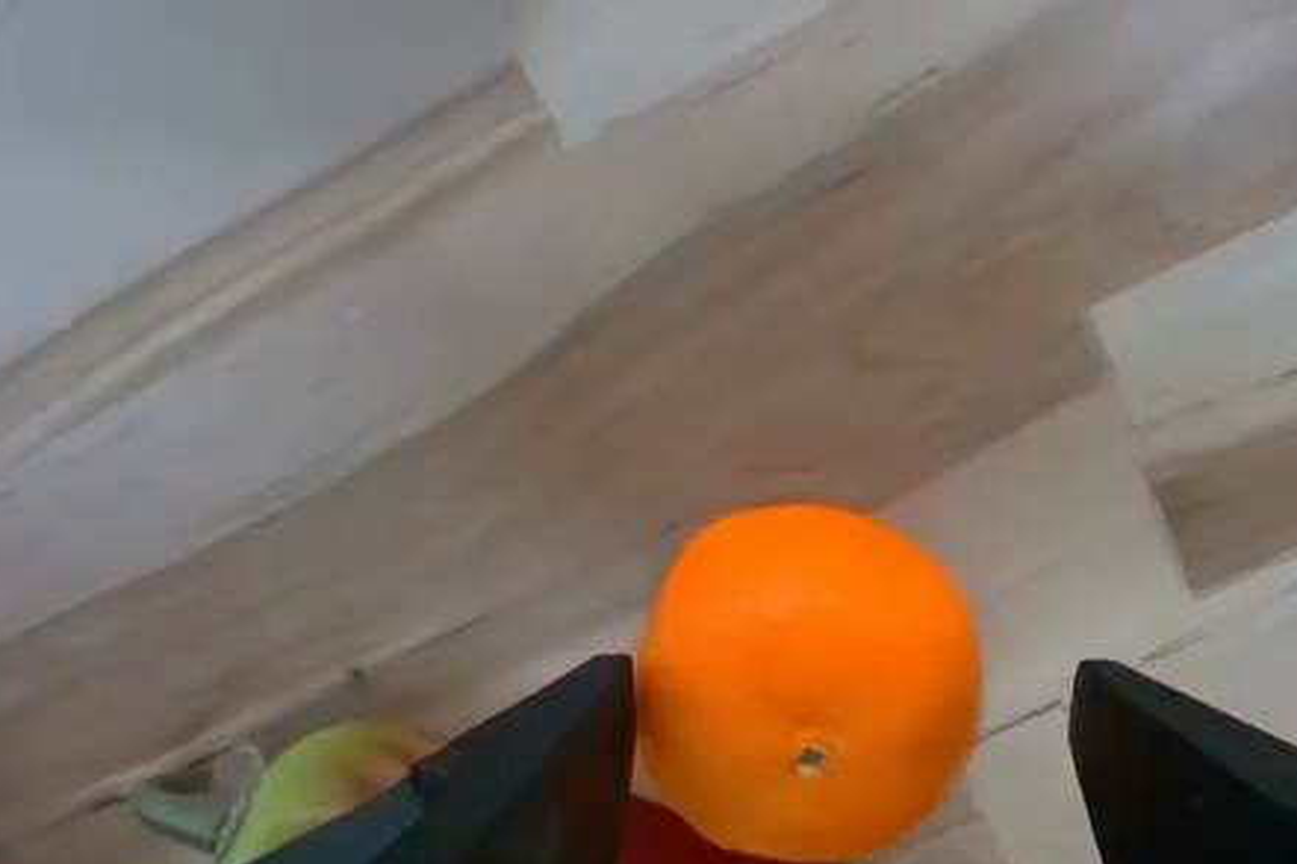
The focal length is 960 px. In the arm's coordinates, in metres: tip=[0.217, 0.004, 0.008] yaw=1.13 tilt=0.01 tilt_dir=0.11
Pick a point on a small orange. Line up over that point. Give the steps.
Small orange: at (809, 662)
Going straight down, the gripper lands at: (873, 705)
Error right in the image ≈ -0.008 m
Error up in the image ≈ 0.007 m
Image right, in the arm's axes = (cos(yaw), sin(yaw)) = (cos(1.13), sin(1.13)) = (0.427, 0.904)
Image up, in the arm's axes = (-sin(yaw), cos(yaw)) = (-0.904, 0.427)
Move = error right × image right + error up × image up = -0.008 × (0.427, 0.904) + 0.007 × (-0.904, 0.427) = (-0.010, -0.004) m
Goal = tip + move = (0.217, 0.004) + (-0.010, -0.004) = (0.207, 0.000) m
Distance to move = √((-0.010)² + (-0.004)²) = 0.011 m
Already lined up (within 0.02 m)? 0.011 < 0.02, so yes
